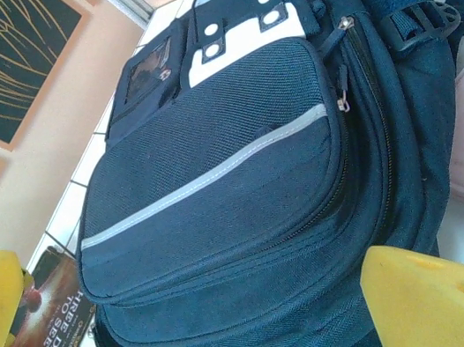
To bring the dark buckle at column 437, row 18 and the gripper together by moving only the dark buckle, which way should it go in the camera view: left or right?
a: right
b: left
b: left
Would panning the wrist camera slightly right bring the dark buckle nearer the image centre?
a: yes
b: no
a: yes
